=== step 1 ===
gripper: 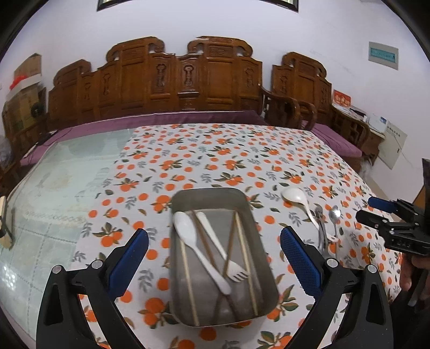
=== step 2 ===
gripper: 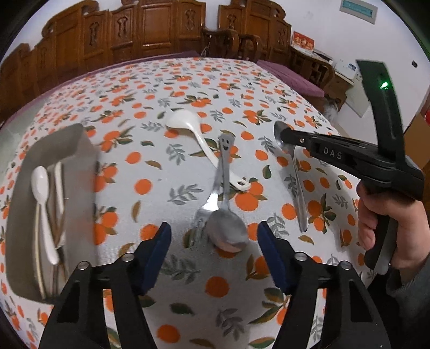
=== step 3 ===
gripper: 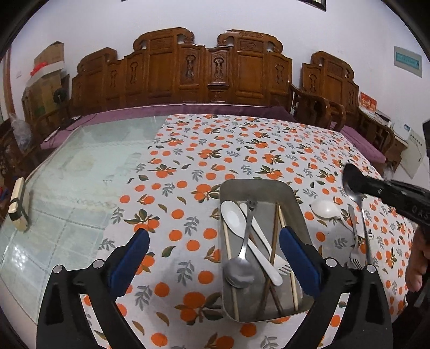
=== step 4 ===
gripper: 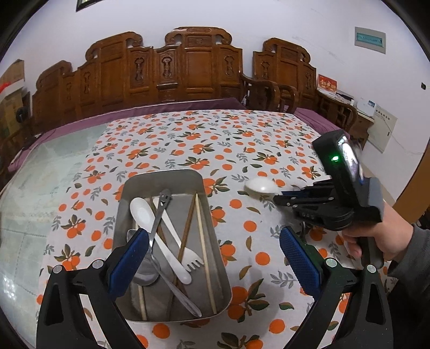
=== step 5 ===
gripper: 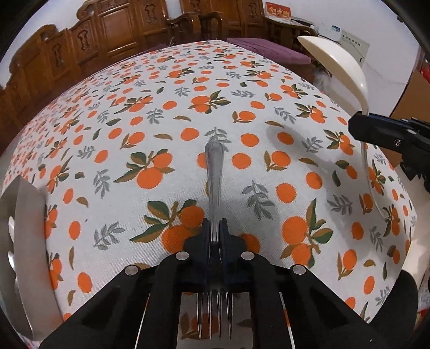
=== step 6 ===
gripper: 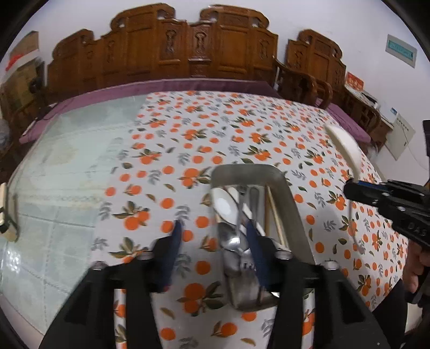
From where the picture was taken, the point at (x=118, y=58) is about 32.6 inches away.
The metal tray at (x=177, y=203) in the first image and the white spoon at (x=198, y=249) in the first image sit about 3.3 inches from each other.
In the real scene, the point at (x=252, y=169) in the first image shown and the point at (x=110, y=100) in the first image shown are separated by 51.6 inches, point to point.
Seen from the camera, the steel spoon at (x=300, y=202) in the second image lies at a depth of 7.6 inches.
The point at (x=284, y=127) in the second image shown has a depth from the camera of 7.7 inches.
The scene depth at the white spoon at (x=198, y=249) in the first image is 9.6 inches.
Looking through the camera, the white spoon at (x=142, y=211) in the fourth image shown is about 9.1 inches away.
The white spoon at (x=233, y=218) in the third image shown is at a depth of 9.9 inches.
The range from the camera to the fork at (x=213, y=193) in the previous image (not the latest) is 5.6 inches.
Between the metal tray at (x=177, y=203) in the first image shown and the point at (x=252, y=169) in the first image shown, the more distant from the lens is the point at (x=252, y=169) in the first image shown.
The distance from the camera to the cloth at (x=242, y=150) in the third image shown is 17.0 inches.
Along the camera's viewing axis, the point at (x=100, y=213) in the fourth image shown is 9.5 inches out.
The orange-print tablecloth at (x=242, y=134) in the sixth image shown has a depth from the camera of 15.9 inches.
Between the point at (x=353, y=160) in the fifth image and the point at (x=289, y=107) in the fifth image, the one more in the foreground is the point at (x=353, y=160) in the fifth image.
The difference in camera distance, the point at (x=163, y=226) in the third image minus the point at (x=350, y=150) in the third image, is -10.0 inches.
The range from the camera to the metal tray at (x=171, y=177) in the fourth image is 10.2 inches.
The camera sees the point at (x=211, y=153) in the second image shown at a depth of 8.4 inches.
